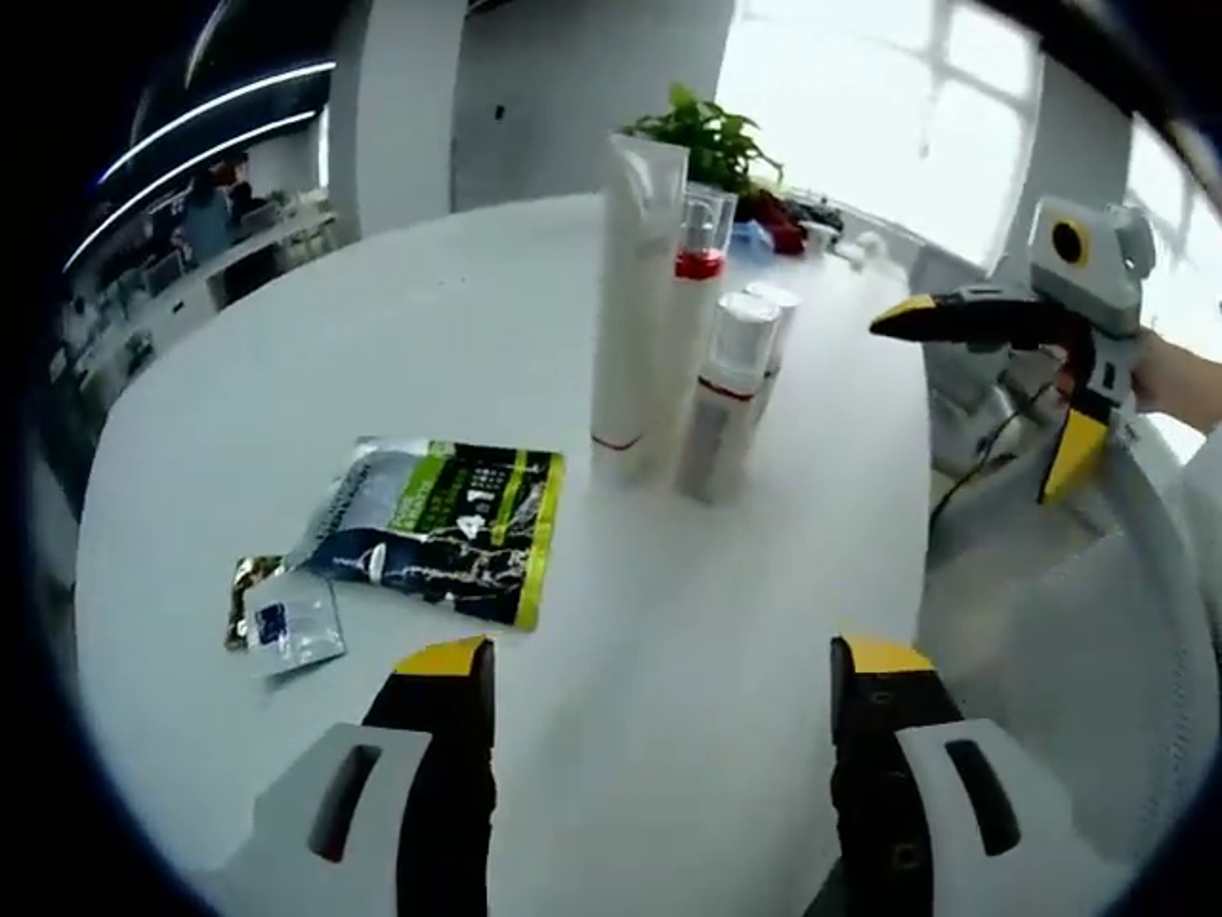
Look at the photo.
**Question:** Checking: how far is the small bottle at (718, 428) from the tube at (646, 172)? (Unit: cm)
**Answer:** 12.6 centimetres

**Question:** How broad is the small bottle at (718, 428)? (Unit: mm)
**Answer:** 28 millimetres

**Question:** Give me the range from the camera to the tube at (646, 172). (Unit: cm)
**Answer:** 12.5 centimetres

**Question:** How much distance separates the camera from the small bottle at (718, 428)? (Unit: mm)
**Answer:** 201 millimetres

